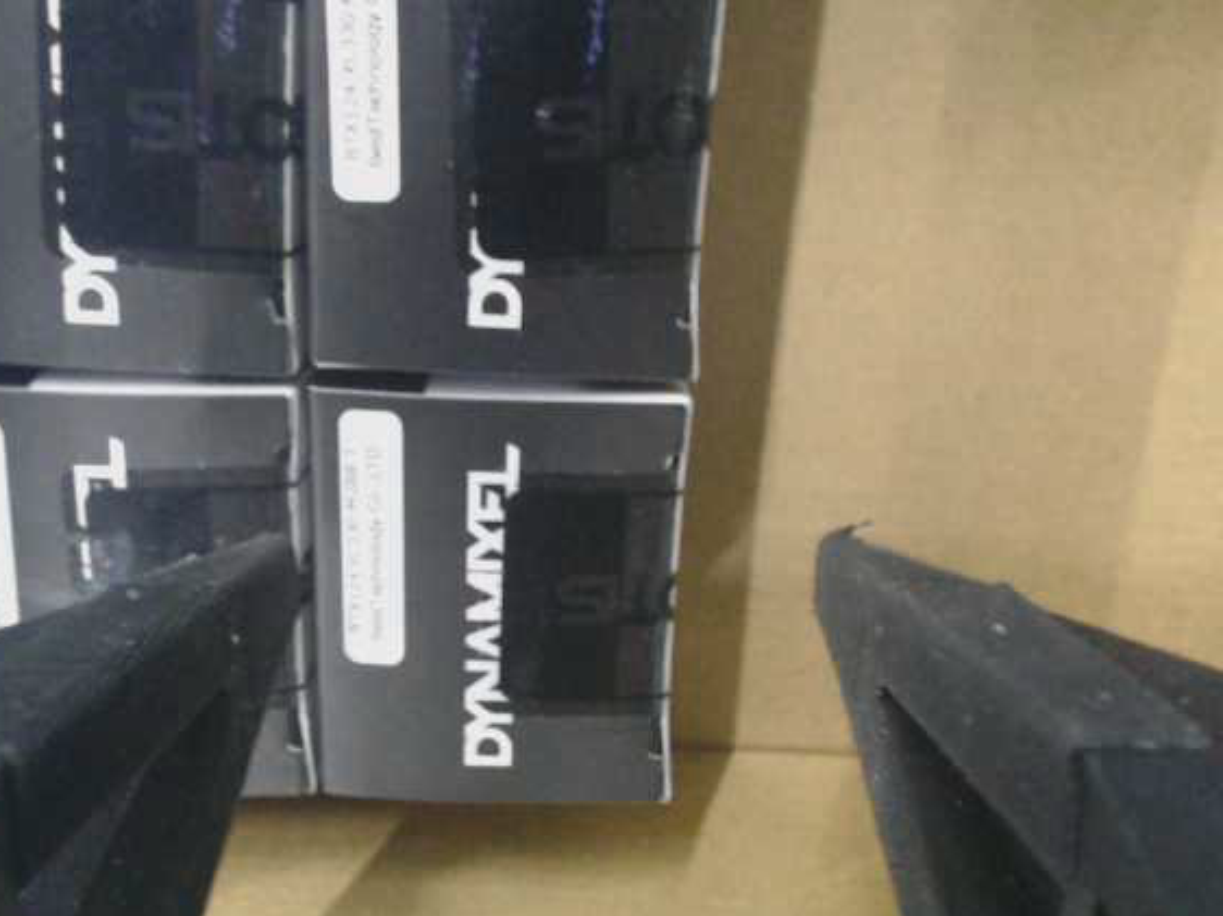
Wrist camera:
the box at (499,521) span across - 4.7 centimetres
